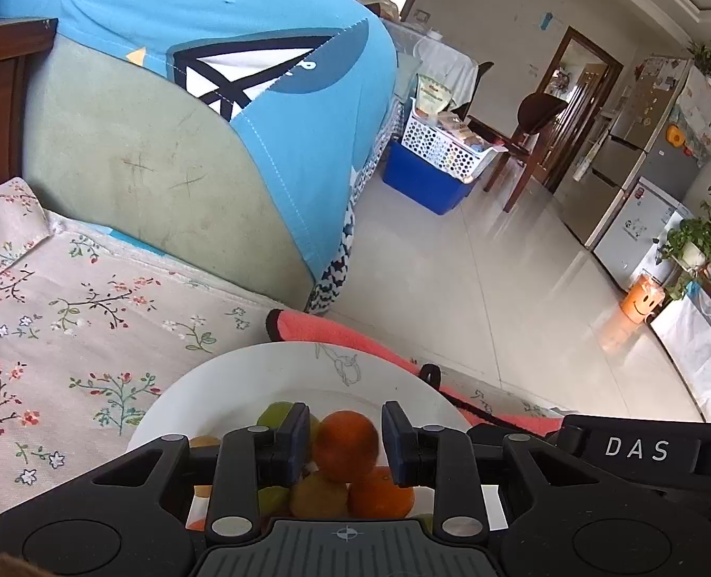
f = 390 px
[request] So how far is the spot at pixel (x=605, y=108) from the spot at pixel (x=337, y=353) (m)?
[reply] About 4.715 m apart.
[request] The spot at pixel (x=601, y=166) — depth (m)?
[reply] 2.743 m.
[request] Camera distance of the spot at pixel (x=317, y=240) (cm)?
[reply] Its depth is about 30.3 cm.
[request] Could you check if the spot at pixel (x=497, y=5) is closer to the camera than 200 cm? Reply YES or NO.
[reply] NO.
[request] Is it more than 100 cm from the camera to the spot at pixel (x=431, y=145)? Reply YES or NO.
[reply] YES.
